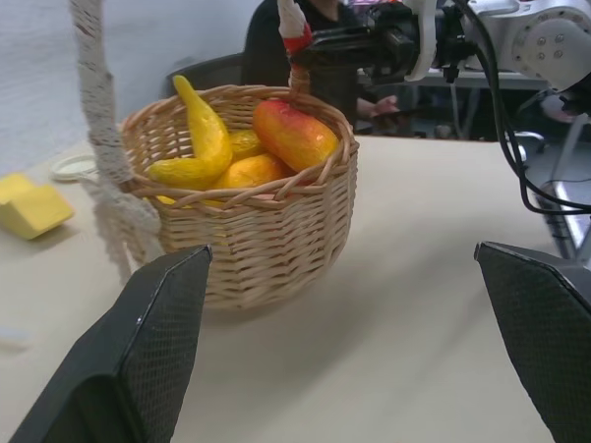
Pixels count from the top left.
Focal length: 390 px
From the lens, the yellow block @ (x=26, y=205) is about 46.9 centimeters away.
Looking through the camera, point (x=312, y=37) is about 31.6 centimeters away.
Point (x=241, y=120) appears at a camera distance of 39.5 centimeters.
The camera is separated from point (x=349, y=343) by 31.3 centimeters.
